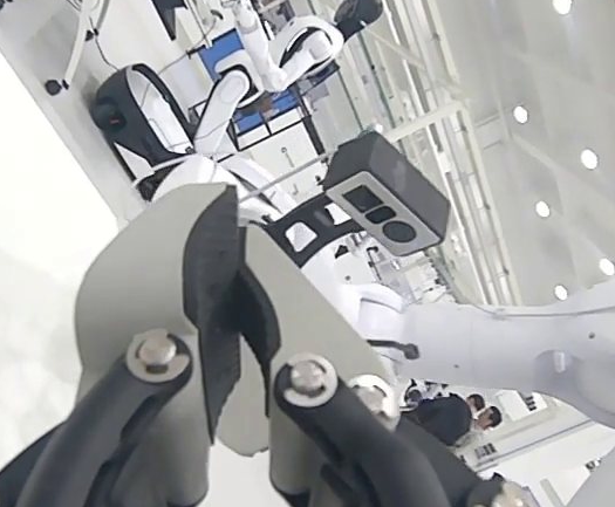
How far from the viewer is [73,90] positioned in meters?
2.637

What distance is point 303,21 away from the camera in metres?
2.668

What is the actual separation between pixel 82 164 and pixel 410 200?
2.381 meters

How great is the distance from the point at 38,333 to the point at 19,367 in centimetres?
4.9

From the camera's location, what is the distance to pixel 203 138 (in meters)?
2.914

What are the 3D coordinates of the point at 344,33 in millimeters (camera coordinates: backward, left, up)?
(-2826, -191, 1114)

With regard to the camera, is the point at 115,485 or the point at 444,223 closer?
the point at 115,485

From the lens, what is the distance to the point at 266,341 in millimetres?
102

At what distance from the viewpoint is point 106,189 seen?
2.535 metres

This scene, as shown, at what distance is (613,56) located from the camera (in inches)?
191.86

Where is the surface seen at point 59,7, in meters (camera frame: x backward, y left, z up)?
(-2.911, 1.380, 1.382)

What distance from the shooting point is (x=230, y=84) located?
2797 mm

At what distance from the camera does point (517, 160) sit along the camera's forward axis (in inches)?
248.24

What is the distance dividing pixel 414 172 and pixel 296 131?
488.6cm

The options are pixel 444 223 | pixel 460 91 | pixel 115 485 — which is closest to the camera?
pixel 115 485

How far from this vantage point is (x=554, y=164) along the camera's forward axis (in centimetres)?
595.5

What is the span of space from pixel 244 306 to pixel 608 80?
19.029 feet

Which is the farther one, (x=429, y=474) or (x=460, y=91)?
(x=460, y=91)

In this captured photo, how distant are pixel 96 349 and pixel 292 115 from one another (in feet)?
16.734

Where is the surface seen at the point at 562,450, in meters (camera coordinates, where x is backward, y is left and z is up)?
(-4.721, -2.006, -1.560)

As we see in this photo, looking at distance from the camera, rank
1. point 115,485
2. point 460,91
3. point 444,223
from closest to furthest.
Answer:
point 115,485 → point 444,223 → point 460,91

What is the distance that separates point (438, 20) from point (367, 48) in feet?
2.531
